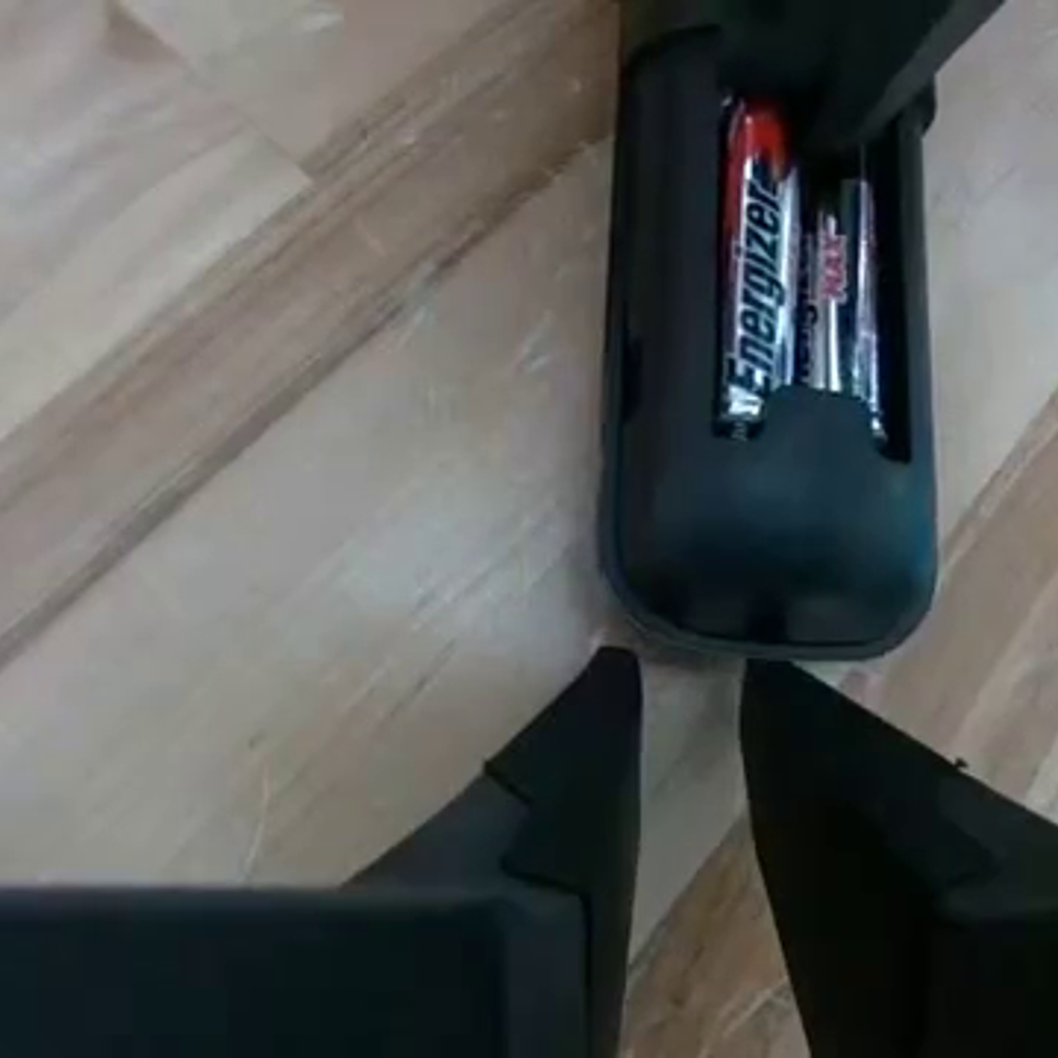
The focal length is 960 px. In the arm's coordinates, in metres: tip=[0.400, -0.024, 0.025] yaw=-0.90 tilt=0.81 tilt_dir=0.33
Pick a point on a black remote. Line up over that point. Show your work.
Black remote: at (768, 439)
Where the gripper would land: (690, 705)
Error right in the picture ≈ 0.001 m
Error up in the picture ≈ 0.025 m
Picture right, in the arm's axes = (cos(yaw), sin(yaw)) = (cos(-0.90), sin(-0.90)) = (0.622, -0.783)
Picture up, in the arm's axes = (-sin(yaw), cos(yaw)) = (0.783, 0.622)
Move = error right × picture right + error up × picture up = 0.001 × (0.622, -0.783) + 0.025 × (0.783, 0.622) = (0.020, 0.015) m
New position = tip + move = (0.400, -0.024) + (0.020, 0.015) = (0.420, -0.009) m
Length of the move = √(0.020² + 0.015²) = 0.025 m
Already lined up (within 0.02 m)? 0.025 ≥ 0.02, so no
